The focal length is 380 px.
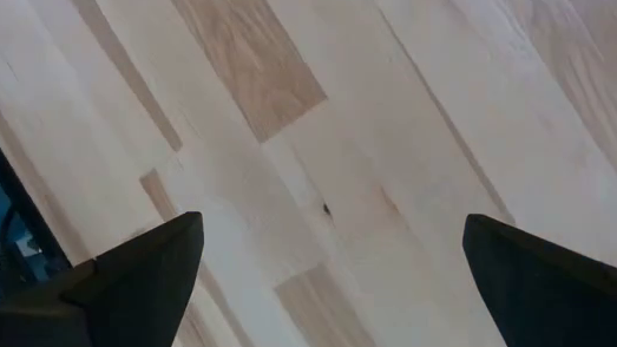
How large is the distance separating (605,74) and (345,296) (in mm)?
159

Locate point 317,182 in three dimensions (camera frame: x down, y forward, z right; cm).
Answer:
(0.5, 20.6, 0.5)

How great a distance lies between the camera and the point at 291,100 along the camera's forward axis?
0.661ft

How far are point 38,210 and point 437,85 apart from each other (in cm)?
29.0

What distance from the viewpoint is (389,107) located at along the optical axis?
187mm

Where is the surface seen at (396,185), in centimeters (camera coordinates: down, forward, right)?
(0.6, 19.3, 4.4)

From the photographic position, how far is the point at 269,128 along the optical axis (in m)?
0.21

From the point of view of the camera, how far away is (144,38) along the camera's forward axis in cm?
22.2

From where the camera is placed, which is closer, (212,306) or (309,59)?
(309,59)

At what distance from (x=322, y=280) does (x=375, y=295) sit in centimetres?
3.0

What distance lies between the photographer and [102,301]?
0.06 meters

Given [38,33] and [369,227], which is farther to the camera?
[38,33]

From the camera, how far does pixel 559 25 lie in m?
0.16

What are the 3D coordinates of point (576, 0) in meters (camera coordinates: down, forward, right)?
(-0.070, 0.155, 0.108)

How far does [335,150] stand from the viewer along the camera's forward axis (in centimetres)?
20.0

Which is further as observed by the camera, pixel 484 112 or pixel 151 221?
pixel 151 221

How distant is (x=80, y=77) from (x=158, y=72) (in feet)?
0.20

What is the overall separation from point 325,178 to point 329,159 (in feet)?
0.04

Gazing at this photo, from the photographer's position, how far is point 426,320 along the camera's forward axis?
0.20m

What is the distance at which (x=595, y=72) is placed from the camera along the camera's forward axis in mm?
158

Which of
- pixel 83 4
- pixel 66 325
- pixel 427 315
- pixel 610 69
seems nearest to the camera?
pixel 66 325

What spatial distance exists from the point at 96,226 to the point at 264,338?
14.0cm

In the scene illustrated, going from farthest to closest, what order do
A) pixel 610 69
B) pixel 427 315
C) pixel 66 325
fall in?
pixel 427 315 → pixel 610 69 → pixel 66 325
